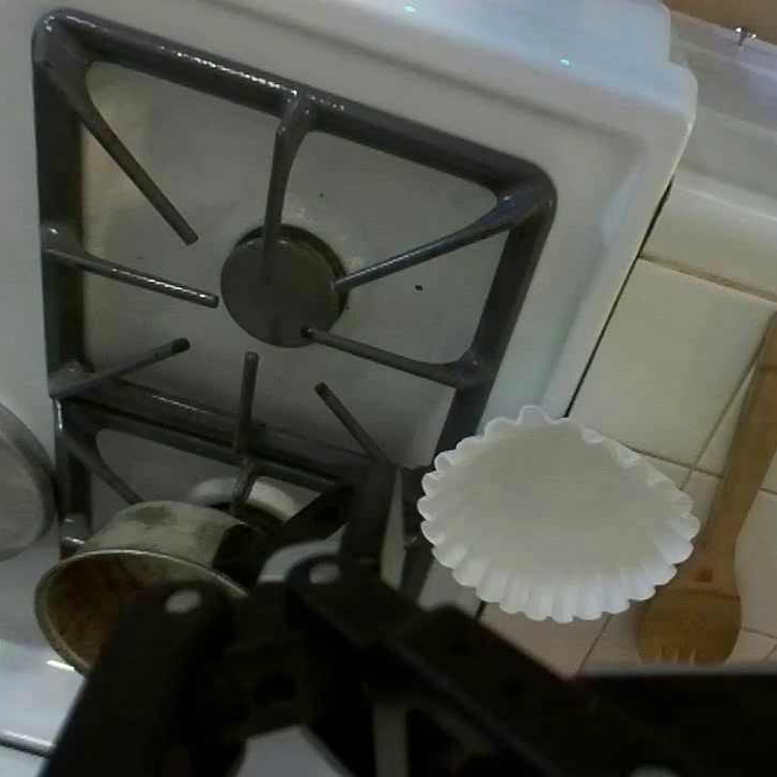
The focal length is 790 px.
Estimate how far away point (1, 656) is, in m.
0.672
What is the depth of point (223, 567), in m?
0.461
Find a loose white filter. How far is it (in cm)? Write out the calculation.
Position in the image: (556, 512)
Edge pixels: (435, 464), (669, 581)
Size in the image = √((669 − 435)² + (581 − 464)²) = 262 px
Real size ≈ 14.8 cm
Depth = focal length × real size ÷ size in the image = 790 × 14.8 ÷ 262 = 44.6 cm
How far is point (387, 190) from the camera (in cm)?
41.6
